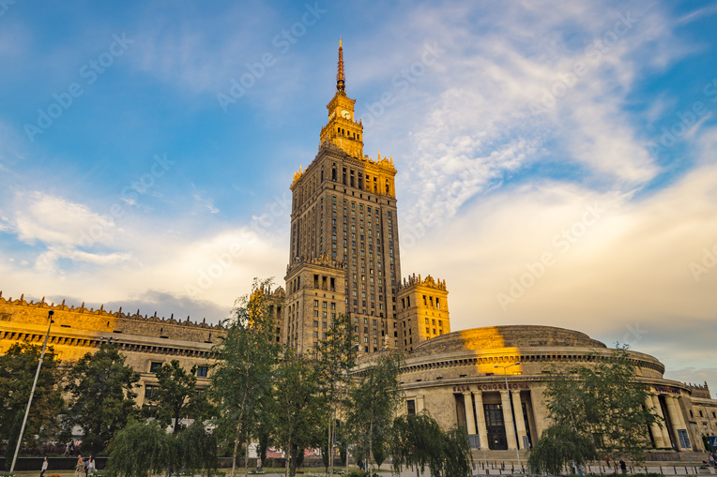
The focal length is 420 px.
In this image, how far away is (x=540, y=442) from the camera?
31720 mm

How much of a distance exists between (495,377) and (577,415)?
140ft

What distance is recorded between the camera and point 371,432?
27.3m

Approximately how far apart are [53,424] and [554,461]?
48.6 metres

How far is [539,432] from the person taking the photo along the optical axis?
69567 millimetres

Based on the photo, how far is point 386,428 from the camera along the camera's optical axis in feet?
89.9

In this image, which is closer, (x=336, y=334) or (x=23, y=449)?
(x=336, y=334)

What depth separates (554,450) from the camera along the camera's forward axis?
100ft

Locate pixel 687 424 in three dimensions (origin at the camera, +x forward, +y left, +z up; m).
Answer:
(82.35, -59.78, -34.50)

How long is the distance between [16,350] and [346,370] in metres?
43.2

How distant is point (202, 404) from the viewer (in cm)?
4846

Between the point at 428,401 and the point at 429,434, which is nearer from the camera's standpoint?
the point at 429,434

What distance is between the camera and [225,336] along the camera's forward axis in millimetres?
26017

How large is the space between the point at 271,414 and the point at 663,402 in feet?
270

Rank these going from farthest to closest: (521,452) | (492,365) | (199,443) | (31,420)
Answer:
(492,365) > (521,452) > (31,420) > (199,443)

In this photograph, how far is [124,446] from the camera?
19138 mm

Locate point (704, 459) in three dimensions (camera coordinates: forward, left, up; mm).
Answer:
(69435, -52926, -34545)

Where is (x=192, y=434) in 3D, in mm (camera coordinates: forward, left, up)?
(21940, 8945, -10631)

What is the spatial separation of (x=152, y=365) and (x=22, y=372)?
33.7 metres

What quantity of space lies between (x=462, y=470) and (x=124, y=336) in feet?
225

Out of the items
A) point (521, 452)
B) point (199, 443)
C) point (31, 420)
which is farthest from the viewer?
point (521, 452)

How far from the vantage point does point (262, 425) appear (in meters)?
25.2

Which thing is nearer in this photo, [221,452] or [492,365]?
[221,452]
